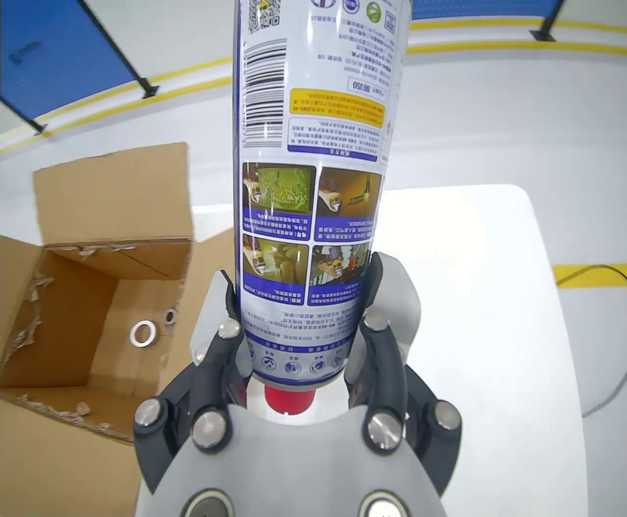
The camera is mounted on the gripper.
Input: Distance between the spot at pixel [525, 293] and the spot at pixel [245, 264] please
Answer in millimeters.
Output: It comes to 443 millimeters.
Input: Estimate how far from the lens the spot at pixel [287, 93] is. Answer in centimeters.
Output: 6.7 centimeters or so.
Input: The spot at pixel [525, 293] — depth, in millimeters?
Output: That's 348 millimeters.
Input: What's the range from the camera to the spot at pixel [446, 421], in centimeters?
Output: Somewhere near 6.4 centimeters.
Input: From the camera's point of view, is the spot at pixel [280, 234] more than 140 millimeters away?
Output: no
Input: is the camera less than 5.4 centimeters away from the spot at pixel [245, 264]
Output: no
